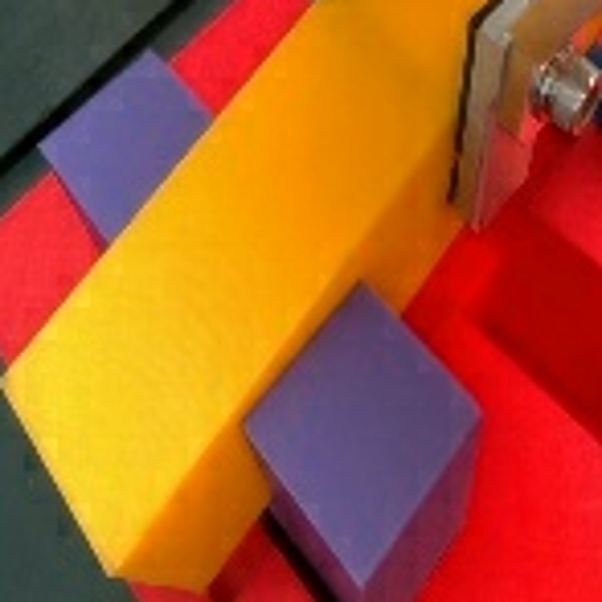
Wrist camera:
**Depth comparison between point [2, 288] and point [63, 382]: which is farther?**
point [2, 288]

**Estimate the depth separation of point [96, 120] relative to point [157, 554]. No need to be exact.**
~31 mm

**Looking at this photo, what's the depth of point [194, 448]? No need to be exact.**
~109 mm

**Estimate depth: point [350, 55]. No need to be exact.**
~124 mm

**what depth is point [141, 526] at
No need to be exact.**
~107 mm

